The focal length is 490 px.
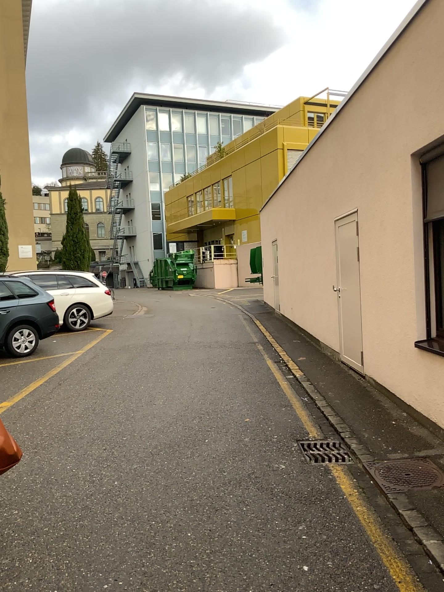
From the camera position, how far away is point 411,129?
4348mm

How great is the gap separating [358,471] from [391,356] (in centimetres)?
165

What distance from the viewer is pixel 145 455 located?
402 centimetres

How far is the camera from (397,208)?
4652 mm

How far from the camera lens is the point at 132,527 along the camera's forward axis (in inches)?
116

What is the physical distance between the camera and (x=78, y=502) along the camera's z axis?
3.27 m

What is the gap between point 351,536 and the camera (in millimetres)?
2842

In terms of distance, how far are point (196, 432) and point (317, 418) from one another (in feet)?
3.97

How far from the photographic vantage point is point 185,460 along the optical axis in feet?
12.9

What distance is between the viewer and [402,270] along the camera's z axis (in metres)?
4.62

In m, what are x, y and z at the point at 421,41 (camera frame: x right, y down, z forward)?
(1.64, -2.04, 4.04)

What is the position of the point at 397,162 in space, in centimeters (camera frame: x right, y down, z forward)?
(167, -121, 464)

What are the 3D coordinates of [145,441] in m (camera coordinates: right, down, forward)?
(-0.66, 1.34, 4.32)

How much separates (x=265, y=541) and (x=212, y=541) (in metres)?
0.30

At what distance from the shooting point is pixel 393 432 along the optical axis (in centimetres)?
433

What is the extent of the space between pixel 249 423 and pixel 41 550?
94.0 inches

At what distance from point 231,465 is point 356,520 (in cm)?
112
